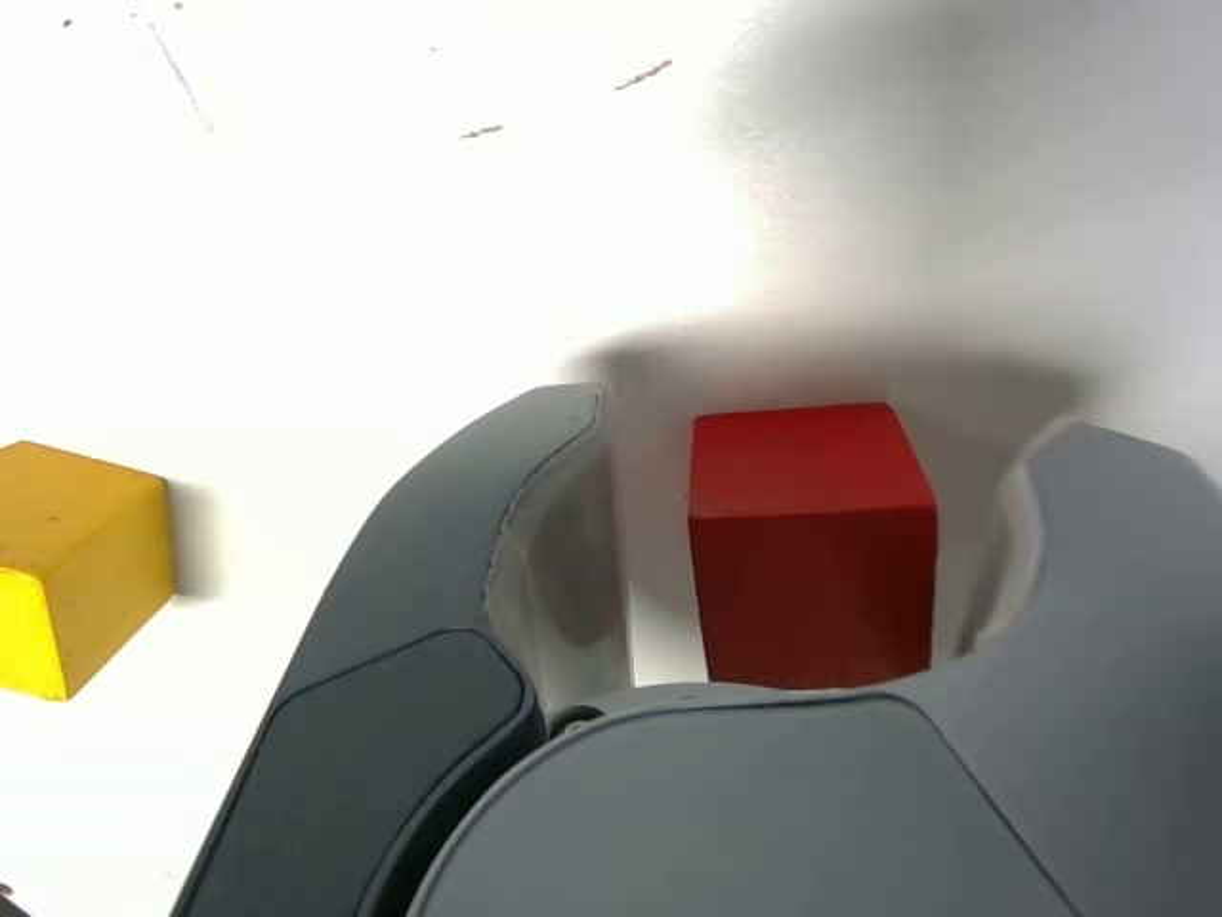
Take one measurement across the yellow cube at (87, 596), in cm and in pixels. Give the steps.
Real size ≈ 5.5 cm
Edges: (87, 457), (87, 682)
Size in the image = 682 − 457 = 225 px
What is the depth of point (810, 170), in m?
0.132
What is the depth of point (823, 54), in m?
0.123
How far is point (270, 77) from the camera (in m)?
0.137
